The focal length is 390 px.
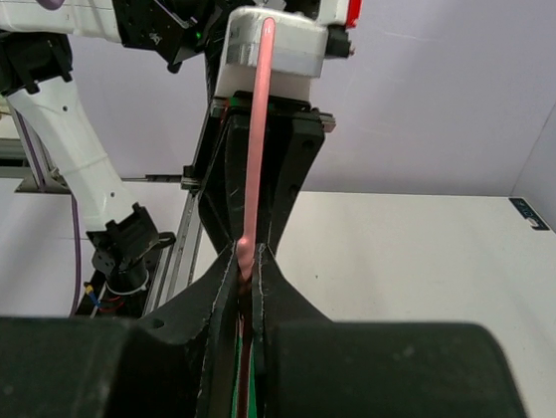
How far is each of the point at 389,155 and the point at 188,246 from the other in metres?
0.47

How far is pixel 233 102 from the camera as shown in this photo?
0.718ft

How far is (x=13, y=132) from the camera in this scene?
93.3 cm

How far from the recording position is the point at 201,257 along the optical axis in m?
0.69

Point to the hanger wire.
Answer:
[257,133]

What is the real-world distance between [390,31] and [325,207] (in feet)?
1.16

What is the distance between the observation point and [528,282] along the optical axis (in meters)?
0.68

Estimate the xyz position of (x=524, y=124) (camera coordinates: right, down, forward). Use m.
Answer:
(0.513, -0.175, 0.819)

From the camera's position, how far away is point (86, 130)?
0.48 m

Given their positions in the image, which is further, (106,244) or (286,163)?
(106,244)

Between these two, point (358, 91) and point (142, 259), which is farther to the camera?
point (358, 91)

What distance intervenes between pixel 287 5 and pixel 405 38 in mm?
544

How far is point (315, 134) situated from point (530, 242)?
71.9cm

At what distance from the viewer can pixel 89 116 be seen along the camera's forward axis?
782 millimetres

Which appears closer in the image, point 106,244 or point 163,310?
point 163,310

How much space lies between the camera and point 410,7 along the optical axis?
0.68 m

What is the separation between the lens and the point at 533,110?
0.80 m

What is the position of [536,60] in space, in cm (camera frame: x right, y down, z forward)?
(48.5, -27.9, 74.0)
